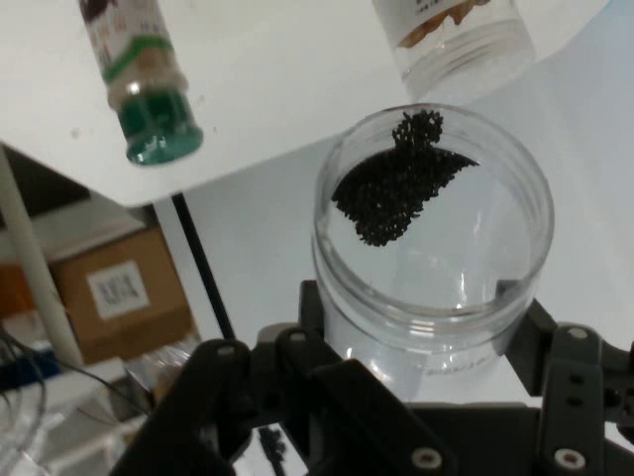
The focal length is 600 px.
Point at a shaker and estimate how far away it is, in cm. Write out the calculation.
Location: (145, 78)
Endpoints: (106, 86), (177, 65)
Size in pixels = √((177 − 106)² + (86 − 65)²) = 74 px
Actual size ≈ 3.4 cm
Depth = focal length × actual size ÷ size in pixels = 600 × 3.4 ÷ 74 = 27.6 cm
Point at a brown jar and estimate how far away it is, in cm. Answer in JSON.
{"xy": [457, 35], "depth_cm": 27.5}
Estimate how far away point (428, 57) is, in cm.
28.2
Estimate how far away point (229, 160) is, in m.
0.70
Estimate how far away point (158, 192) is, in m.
0.72
